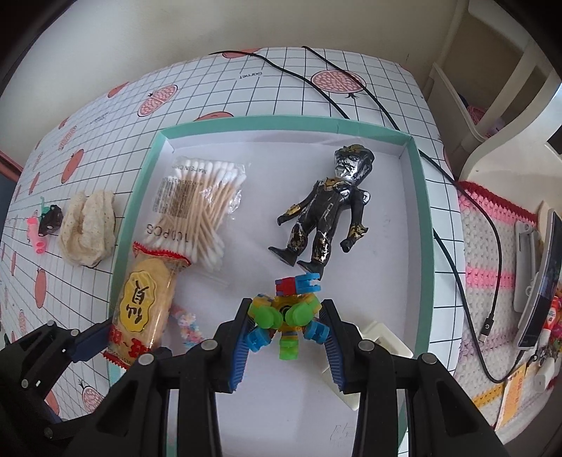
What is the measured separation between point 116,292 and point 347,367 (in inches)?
7.53

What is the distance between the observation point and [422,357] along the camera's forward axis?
6.1 centimetres

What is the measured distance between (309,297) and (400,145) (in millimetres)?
168

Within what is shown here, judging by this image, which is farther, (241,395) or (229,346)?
(241,395)

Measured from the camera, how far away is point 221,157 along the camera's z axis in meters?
0.195

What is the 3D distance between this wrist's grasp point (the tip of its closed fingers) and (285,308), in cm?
2.3

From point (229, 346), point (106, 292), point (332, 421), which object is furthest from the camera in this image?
point (106, 292)

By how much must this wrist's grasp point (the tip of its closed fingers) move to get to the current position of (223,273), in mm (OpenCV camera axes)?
(-48, -9, 39)

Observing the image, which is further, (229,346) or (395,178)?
(395,178)

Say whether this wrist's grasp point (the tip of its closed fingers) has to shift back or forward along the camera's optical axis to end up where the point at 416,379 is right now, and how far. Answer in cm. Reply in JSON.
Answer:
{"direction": "back", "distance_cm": 7.4}

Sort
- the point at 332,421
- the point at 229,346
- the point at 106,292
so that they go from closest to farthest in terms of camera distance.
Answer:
the point at 229,346, the point at 332,421, the point at 106,292

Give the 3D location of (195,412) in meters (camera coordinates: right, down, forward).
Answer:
(-0.024, 0.049, 0.043)

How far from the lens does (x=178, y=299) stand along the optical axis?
0.165 m

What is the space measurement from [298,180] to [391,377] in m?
0.161

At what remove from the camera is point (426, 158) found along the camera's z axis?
0.178m

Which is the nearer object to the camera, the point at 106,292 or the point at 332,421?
the point at 332,421

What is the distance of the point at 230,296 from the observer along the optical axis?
0.532 feet

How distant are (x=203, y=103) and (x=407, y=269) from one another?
30.0 cm

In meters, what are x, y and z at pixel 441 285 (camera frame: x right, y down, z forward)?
(0.147, 0.042, 0.155)

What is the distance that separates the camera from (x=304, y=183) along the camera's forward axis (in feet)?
0.588

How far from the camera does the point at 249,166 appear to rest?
190 mm

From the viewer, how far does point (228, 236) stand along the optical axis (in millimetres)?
176

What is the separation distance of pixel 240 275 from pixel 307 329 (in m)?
0.083

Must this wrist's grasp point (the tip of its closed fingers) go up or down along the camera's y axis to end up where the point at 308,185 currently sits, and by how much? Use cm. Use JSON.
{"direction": "up", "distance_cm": 8.2}

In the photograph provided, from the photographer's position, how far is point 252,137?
0.192 metres

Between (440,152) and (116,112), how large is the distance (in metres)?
0.535

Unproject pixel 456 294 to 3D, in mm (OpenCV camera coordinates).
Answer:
(166, 53, 150)
